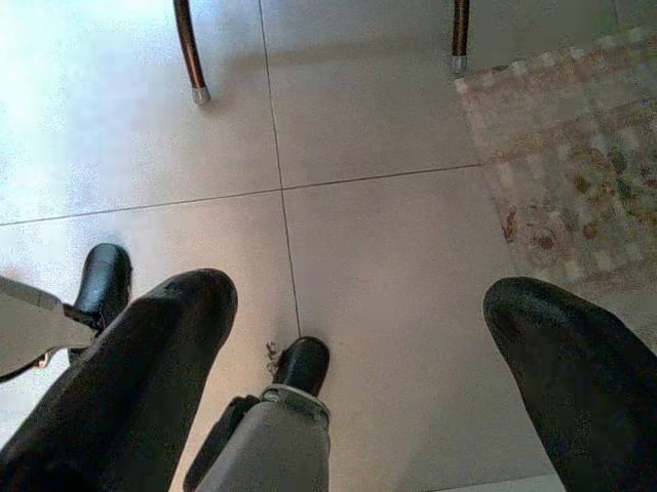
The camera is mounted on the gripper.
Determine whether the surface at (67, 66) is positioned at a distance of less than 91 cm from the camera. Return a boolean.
True
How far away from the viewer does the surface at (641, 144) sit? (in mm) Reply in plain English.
The range from the camera to the surface at (641, 144) is 658 mm.
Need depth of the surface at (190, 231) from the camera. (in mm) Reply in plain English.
The surface at (190, 231) appears at a camera distance of 636 mm.
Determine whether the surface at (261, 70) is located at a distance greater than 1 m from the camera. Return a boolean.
False
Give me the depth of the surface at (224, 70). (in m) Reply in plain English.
The depth of the surface at (224, 70) is 0.658 m.
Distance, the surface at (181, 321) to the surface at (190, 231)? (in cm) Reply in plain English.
Straight-line distance, the surface at (181, 321) to the surface at (190, 231): 59.2 cm.
